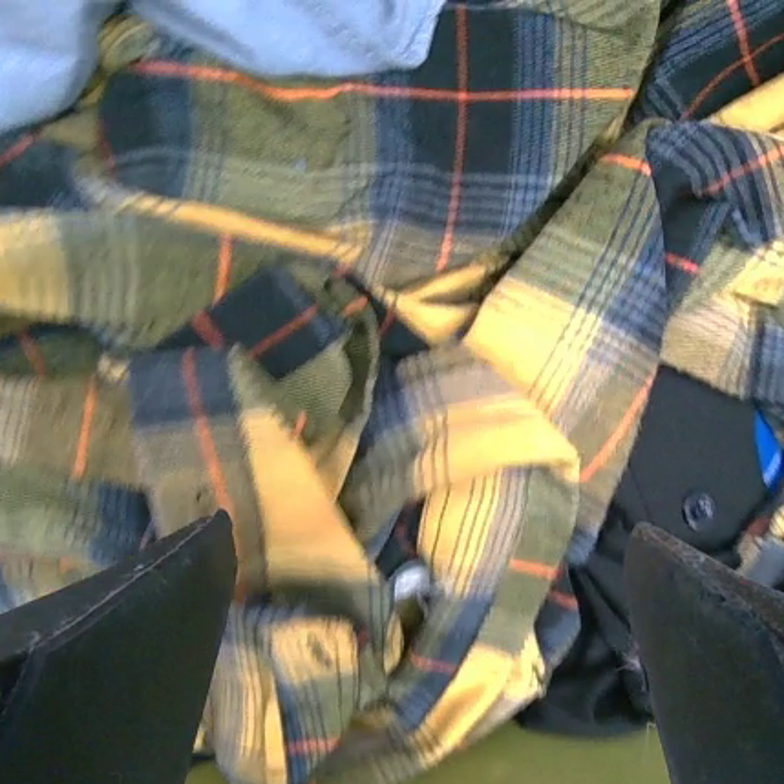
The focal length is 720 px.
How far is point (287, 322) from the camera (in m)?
0.177
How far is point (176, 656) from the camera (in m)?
0.117
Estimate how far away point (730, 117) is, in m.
0.201
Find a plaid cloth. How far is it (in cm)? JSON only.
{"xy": [331, 311], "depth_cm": 18.0}
